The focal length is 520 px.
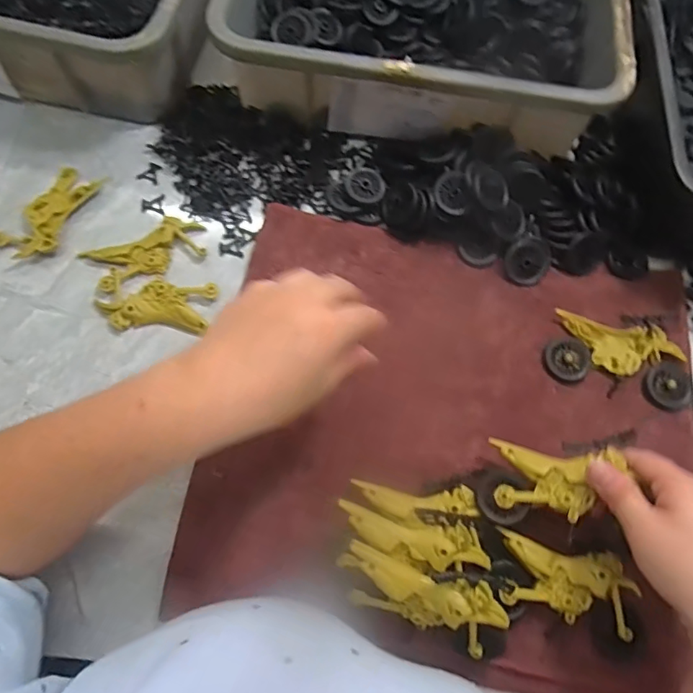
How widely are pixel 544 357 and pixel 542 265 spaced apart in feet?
0.274

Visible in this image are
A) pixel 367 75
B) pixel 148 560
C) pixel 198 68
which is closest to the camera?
pixel 148 560

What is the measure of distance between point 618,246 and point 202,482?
41.5 cm

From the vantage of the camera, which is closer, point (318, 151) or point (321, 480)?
point (321, 480)

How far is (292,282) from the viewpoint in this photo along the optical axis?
30.6 centimetres

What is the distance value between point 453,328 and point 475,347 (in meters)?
0.024

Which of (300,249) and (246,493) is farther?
(300,249)

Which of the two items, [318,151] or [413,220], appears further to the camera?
[318,151]

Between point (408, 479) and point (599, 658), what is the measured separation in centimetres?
18.5

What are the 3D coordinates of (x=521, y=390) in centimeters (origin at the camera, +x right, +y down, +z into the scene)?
(14.3, 3.6, 42.2)

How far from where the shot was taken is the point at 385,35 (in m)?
0.541

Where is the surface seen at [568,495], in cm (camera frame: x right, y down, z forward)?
(15.3, 10.2, 35.6)

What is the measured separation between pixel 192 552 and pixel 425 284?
0.934ft

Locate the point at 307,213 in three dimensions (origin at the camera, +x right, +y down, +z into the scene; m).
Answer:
(-0.036, -0.122, 0.476)

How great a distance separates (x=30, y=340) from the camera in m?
0.426

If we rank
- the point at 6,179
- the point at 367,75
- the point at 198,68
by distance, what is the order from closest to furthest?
the point at 367,75, the point at 6,179, the point at 198,68

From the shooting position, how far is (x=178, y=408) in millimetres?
253

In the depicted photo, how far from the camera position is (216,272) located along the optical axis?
0.456 m

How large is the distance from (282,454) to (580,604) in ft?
0.773

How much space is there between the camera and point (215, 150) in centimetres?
48.5

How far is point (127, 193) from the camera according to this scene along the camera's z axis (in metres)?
0.479

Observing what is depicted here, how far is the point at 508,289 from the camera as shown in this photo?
0.455m

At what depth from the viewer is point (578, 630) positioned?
0.372 metres
